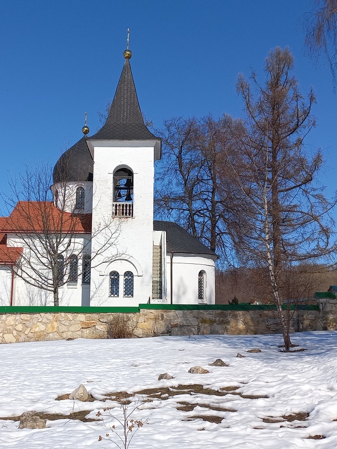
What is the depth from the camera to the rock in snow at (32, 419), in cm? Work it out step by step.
Edge pixels: (19, 420), (46, 421)
Real size across the line of sight ≈ 32.4 cm
Apparent size = √((46 − 19)² + (421 − 420)²) = 27 px
Focal length ≈ 490 px
Depth = focal length × real size ÷ apparent size = 490 × 32.4 ÷ 27 = 588.0 cm
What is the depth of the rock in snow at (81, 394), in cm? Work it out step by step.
Edge pixels: (68, 397), (93, 397)
Real size across the line of sight ≈ 36.2 cm
Apparent size = 93 − 68 = 25 px
Depth = focal length × real size ÷ apparent size = 490 × 36.2 ÷ 25 = 709.5 cm
